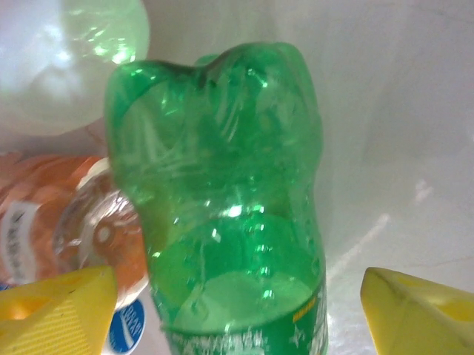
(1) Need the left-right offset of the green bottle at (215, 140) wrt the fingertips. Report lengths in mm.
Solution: 7 left
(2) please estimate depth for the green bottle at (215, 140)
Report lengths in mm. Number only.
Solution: 76
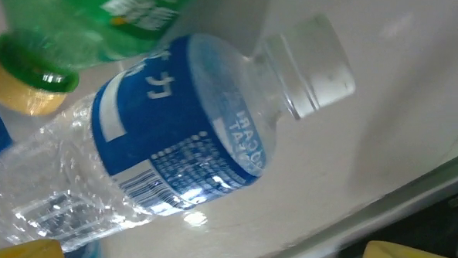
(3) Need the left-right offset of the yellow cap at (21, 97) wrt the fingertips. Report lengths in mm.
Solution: 76 left
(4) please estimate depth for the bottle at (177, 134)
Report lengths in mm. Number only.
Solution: 96
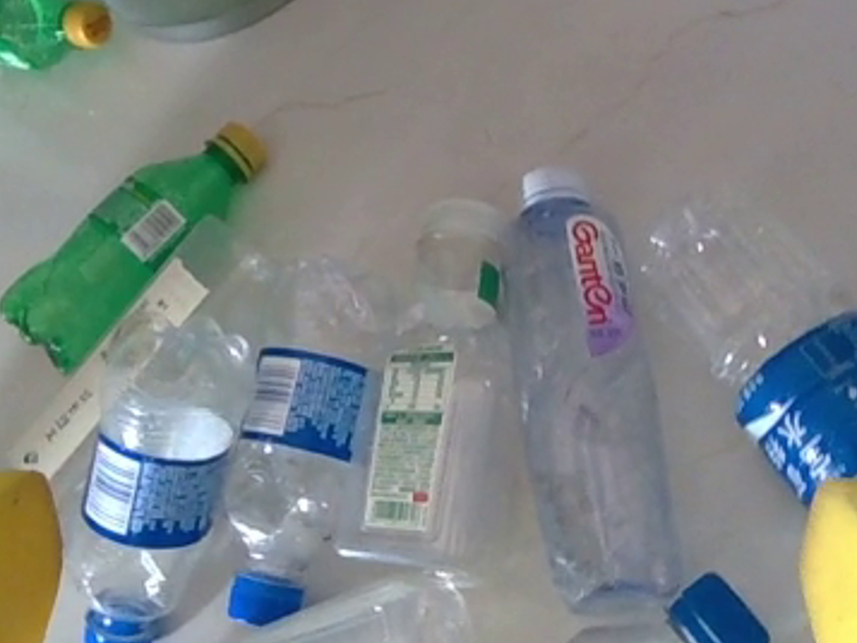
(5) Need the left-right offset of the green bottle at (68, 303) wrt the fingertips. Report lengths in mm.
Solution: 181 left
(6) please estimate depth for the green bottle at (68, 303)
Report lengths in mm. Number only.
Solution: 476
